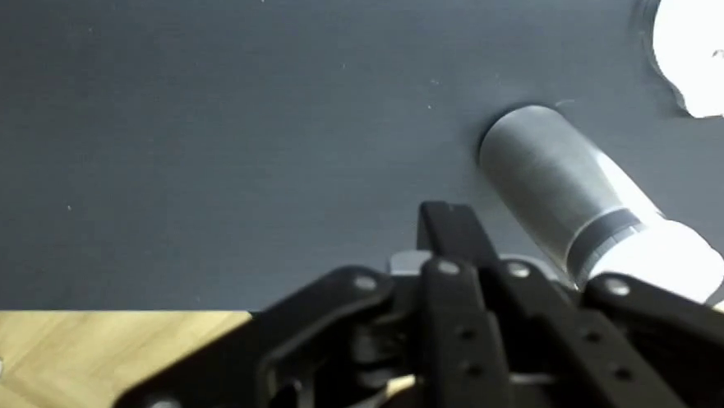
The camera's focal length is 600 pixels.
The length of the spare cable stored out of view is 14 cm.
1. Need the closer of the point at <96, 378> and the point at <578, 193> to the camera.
the point at <578, 193>
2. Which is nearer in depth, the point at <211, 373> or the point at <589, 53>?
the point at <211, 373>
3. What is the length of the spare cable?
It is 14 cm.
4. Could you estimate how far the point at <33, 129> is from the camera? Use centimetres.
~54 cm
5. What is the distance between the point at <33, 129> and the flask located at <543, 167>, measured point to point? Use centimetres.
~45 cm
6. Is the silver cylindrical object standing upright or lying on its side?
It is lying on its side.
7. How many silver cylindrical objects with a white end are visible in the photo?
There is one such object.
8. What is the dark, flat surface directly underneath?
The dark, flat surface is underneath the silver cylindrical object with a white end.
